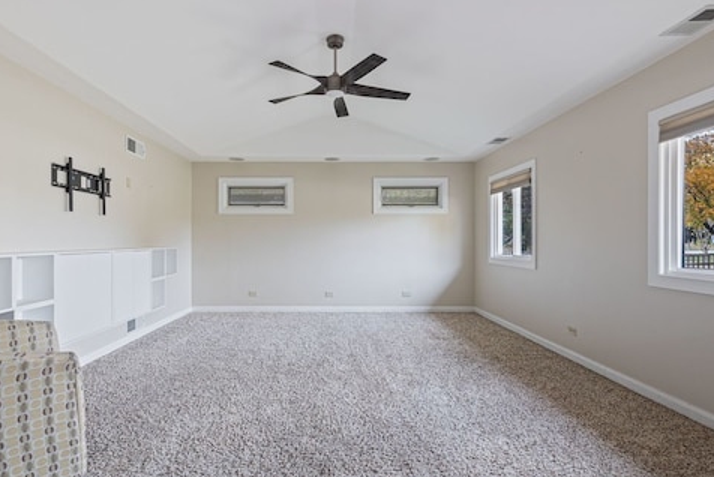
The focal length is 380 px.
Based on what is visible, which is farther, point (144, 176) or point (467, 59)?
point (144, 176)

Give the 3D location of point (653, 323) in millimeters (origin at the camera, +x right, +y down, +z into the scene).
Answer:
(2098, 609, 2861)

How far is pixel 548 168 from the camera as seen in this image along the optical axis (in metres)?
4.20

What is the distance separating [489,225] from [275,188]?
3.31 metres

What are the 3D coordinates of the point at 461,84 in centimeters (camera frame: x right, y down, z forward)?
(99, -148, 378)

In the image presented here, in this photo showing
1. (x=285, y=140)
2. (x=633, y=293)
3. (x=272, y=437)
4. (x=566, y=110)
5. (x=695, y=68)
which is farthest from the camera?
(x=285, y=140)

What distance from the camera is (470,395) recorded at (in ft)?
9.23

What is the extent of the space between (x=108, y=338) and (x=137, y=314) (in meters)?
0.37

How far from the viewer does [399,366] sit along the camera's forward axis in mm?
3456

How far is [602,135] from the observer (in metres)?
3.38

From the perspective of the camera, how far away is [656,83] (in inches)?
112

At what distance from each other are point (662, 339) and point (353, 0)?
3.23 m

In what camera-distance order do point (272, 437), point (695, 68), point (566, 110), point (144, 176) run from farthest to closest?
point (144, 176) → point (566, 110) → point (695, 68) → point (272, 437)

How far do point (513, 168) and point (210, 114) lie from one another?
3.76m

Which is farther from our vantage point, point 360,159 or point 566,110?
point 360,159

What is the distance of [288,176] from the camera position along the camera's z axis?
600 centimetres

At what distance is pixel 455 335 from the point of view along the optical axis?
4659 millimetres

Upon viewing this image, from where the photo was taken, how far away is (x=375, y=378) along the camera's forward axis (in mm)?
3133

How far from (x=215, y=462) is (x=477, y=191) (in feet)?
17.4

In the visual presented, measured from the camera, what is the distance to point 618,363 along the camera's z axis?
3.16 meters

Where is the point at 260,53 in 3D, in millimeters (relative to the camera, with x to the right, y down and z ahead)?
(-886, -1663, 3396)

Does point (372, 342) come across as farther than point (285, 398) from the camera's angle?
Yes

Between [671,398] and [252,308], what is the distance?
5007mm
